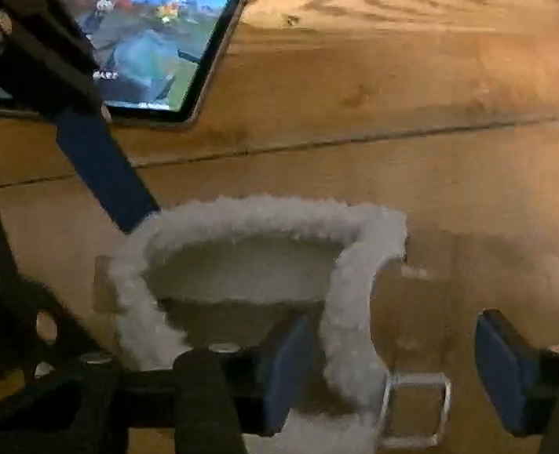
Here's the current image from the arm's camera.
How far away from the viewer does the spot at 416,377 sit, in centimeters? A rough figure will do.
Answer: roughly 27 centimeters
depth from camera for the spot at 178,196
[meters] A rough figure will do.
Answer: roughly 0.34 meters
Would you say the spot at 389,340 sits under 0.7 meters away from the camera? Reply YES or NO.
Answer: YES
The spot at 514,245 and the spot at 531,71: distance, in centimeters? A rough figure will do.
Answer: roughly 12 centimeters
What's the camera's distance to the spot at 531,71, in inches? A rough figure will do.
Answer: roughly 13 inches
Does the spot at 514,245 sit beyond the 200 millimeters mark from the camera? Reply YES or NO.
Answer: YES
